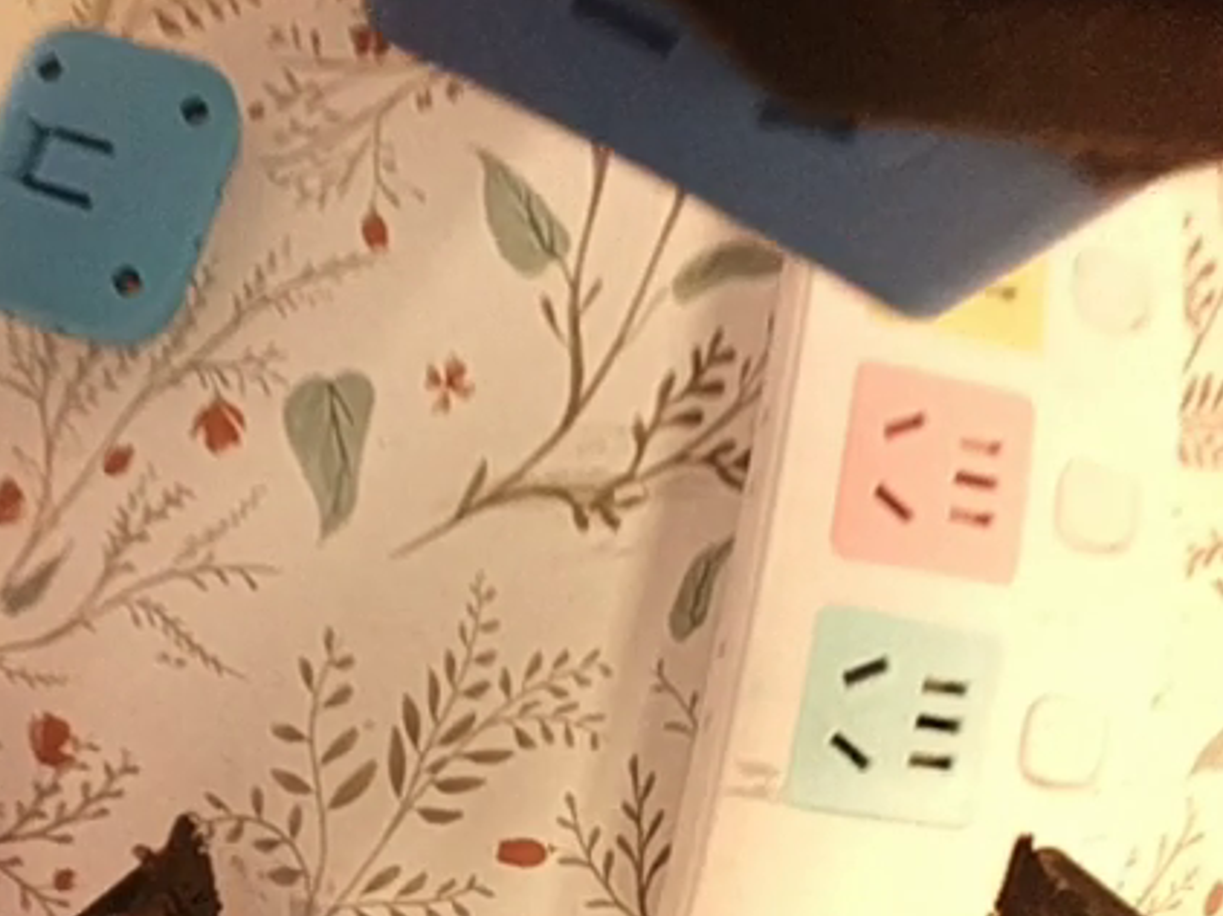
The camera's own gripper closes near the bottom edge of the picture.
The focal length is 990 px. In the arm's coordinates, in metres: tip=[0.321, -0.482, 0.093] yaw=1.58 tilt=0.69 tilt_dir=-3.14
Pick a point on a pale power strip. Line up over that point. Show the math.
Pale power strip: pixel (940, 665)
Spot straight below the gripper: (610, 799)
Gap right in the picture ≈ 0.055 m
Gap up in the picture ≈ 0.024 m
Picture right, in the arm's axes = (cos(yaw), sin(yaw)) = (cos(1.58), sin(1.58)) = (-0.009, 1.000)
Picture up, in the arm's axes = (-sin(yaw), cos(yaw)) = (-1.000, -0.009)
Move = gap right * picture right + gap up * picture up = 0.055 * (-0.009, 1.000) + 0.024 * (-1.000, -0.009) = (-0.024, 0.055) m
New position = tip + move = (0.321, -0.482) + (-0.024, 0.055) = (0.297, -0.427) m
Length of the move = sqrt((-0.024)^2 + 0.055^2) = 0.060 m
Lined up to begin with (within 0.02 m)? 0.060 >= 0.02, so no
